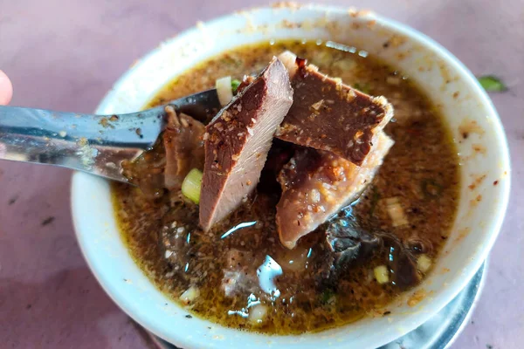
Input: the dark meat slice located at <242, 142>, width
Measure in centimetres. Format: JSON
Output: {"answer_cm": 1.6}
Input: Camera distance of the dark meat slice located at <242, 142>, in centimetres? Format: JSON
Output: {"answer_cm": 12.5}
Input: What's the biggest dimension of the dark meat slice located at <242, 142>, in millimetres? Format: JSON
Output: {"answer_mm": 46}
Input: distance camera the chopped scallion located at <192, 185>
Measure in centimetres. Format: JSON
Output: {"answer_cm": 14.6}
